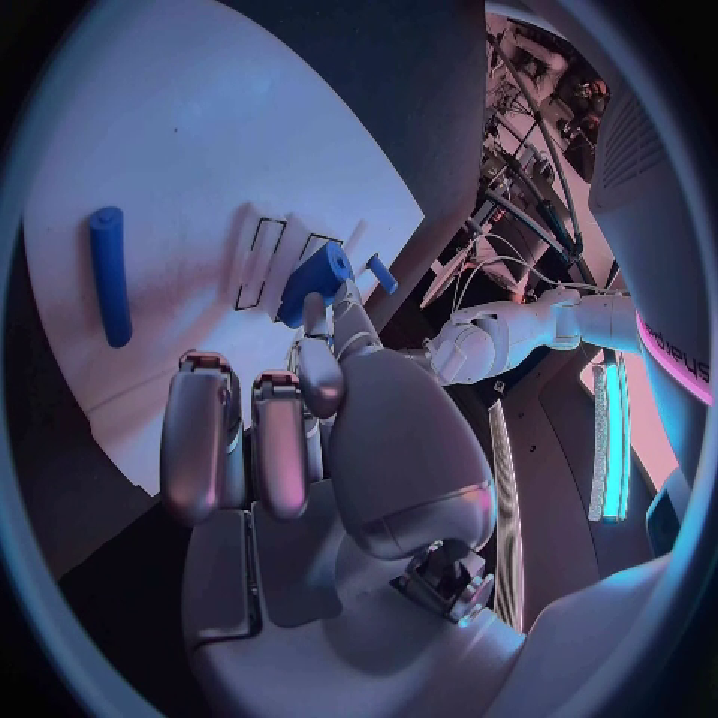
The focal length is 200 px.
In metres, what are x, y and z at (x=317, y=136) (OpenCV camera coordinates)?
(-0.019, -0.095, 0.081)

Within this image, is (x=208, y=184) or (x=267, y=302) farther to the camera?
(x=267, y=302)

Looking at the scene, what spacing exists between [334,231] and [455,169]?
0.768ft

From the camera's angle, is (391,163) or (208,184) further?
(391,163)

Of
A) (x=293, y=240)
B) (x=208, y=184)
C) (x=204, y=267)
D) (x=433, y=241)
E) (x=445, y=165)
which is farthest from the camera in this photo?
(x=433, y=241)

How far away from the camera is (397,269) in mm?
367

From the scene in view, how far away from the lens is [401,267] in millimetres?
380

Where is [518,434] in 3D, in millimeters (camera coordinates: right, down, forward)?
(1969, 729, 1874)

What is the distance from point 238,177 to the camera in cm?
6.9

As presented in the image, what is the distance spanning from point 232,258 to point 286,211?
0.126 ft

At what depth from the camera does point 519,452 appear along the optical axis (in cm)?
170.5

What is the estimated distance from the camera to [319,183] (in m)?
0.105

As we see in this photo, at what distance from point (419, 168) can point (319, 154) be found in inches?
5.43

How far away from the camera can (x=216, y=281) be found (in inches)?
3.91

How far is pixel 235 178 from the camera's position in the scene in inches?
2.68

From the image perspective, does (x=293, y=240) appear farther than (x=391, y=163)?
No

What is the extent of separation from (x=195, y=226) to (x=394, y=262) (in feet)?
0.982

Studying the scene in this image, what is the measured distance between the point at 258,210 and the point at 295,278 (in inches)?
1.80

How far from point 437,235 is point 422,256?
2.16 inches

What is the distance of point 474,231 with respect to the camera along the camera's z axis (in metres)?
1.090

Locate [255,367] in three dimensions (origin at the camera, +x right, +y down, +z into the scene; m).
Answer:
(-0.109, 0.008, 0.206)

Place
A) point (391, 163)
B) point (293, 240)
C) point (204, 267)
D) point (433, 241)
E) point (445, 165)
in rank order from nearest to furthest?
point (204, 267)
point (293, 240)
point (391, 163)
point (445, 165)
point (433, 241)

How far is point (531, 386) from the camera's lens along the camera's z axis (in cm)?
208.1
